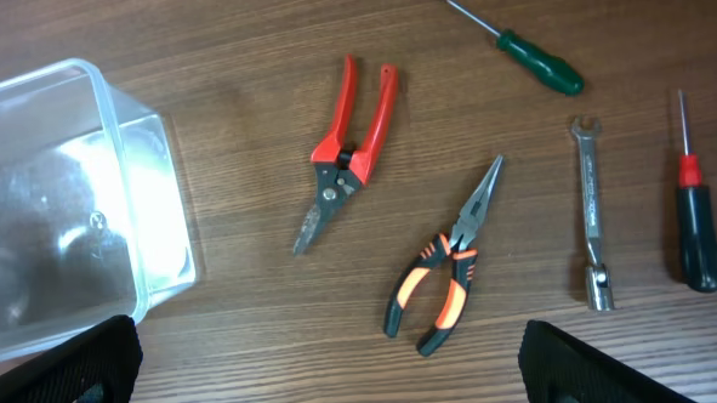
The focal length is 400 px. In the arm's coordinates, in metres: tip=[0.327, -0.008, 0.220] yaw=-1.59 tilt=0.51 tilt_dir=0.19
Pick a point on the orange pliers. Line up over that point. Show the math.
Orange pliers: pixel (447, 247)
Going straight down, the gripper lands at: (361, 254)
Offset right in the picture ~ 0.066 m
Offset up in the picture ~ 0.008 m
Picture right, in the arm's axes = (cos(yaw), sin(yaw)) = (cos(-1.59), sin(-1.59)) = (-0.019, -1.000)
Picture up, in the arm's axes = (-sin(yaw), cos(yaw)) = (1.000, -0.019)
Move = offset right * picture right + offset up * picture up = 0.066 * (-0.019, -1.000) + 0.008 * (1.000, -0.019) = (0.007, -0.066) m
New position = tip + move = (0.327, -0.008) + (0.007, -0.066) = (0.334, -0.074) m
Length of the move = sqrt(0.007**2 + (-0.066)**2) = 0.066 m
Already lined up (within 0.02 m)? 0.066 >= 0.02, so no
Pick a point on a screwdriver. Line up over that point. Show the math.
Screwdriver: pixel (700, 260)
Going straight down, the gripper lands at: (361, 254)
Offset right in the picture ~ 0.244 m
Offset up in the picture ~ 0.002 m
Picture right, in the arm's axes = (cos(yaw), sin(yaw)) = (cos(-1.59), sin(-1.59)) = (-0.019, -1.000)
Picture up, in the arm's axes = (-sin(yaw), cos(yaw)) = (1.000, -0.019)
Move = offset right * picture right + offset up * picture up = 0.244 * (-0.019, -1.000) + 0.002 * (1.000, -0.019) = (-0.003, -0.244) m
New position = tip + move = (0.327, -0.008) + (-0.003, -0.244) = (0.324, -0.252) m
Length of the move = sqrt((-0.003)**2 + (-0.244)**2) = 0.244 m
Already lined up (within 0.02 m)? 0.244 >= 0.02, so no
